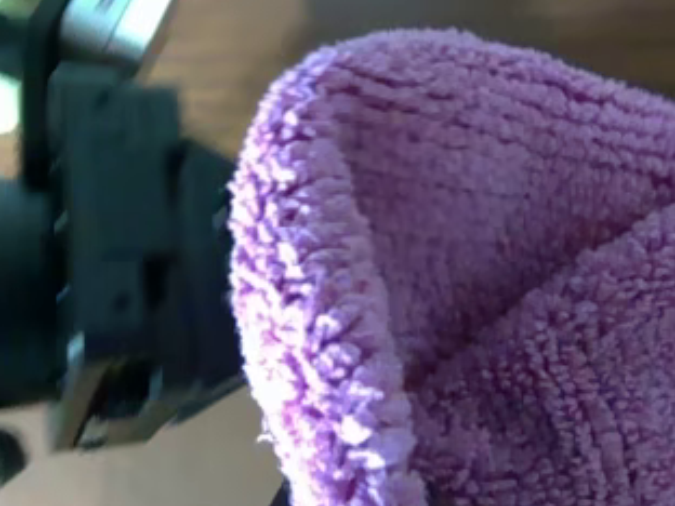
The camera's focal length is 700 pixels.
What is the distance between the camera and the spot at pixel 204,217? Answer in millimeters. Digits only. 163
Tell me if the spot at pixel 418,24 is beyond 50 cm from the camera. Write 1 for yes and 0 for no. 0
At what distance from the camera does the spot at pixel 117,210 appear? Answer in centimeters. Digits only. 13.9
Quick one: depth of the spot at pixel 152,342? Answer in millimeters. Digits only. 148
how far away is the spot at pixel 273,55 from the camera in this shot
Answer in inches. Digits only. 11.1
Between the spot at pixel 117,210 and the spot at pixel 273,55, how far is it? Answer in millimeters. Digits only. 160
